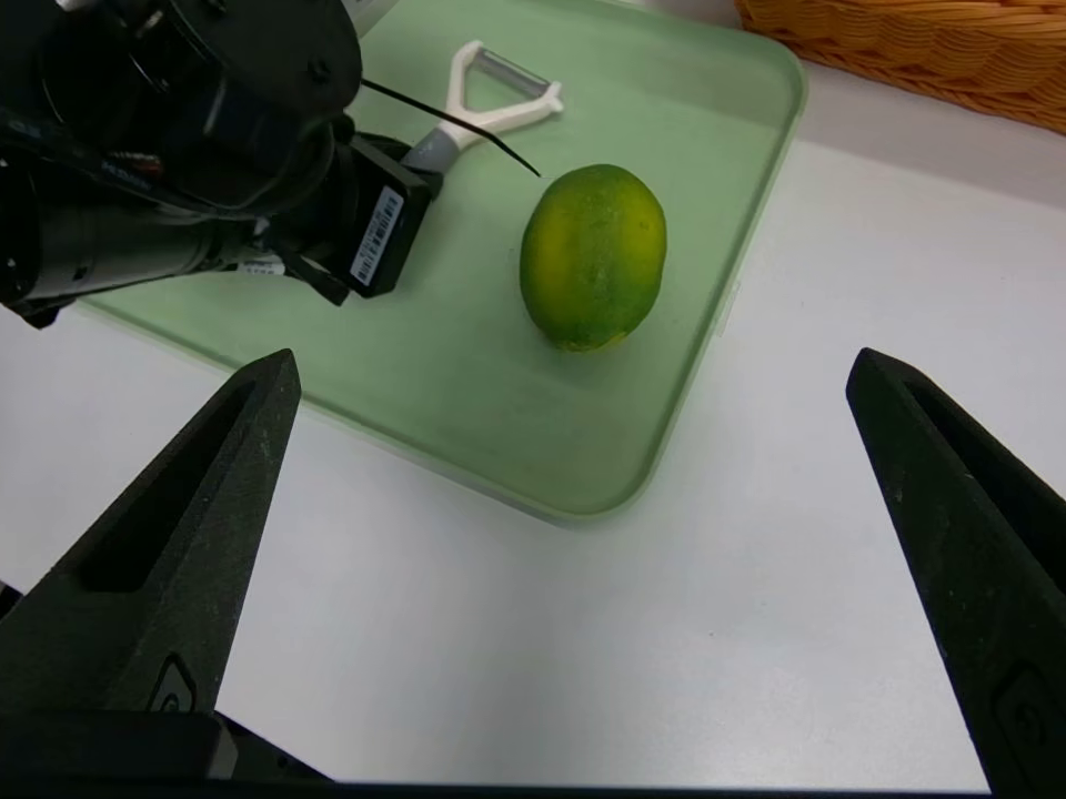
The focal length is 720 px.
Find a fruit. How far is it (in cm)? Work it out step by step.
Pixel: (593, 255)
Edge pixels: (592, 165), (592, 350)
Apparent span = 350 − 165 = 185 px
Real span ≈ 8.0 cm
Depth = focal length × real span ÷ apparent span = 720 × 8.0 ÷ 185 = 31.1 cm
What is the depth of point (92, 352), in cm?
39.3
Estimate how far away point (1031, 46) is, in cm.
29.2
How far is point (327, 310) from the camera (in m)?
0.376
